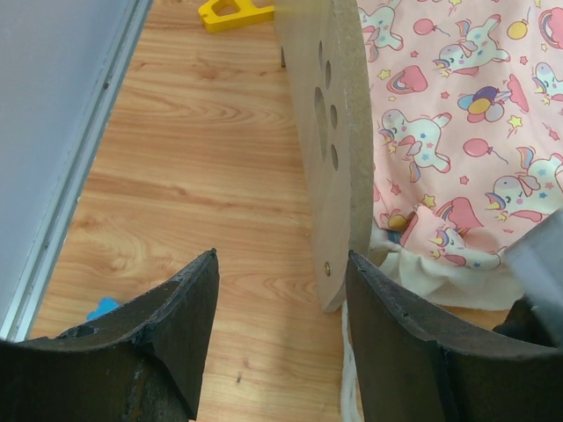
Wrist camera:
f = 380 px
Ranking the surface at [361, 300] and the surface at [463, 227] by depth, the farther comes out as the surface at [463, 227].
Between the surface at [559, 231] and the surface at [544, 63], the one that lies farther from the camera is the surface at [544, 63].
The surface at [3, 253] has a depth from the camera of 41.4 cm.
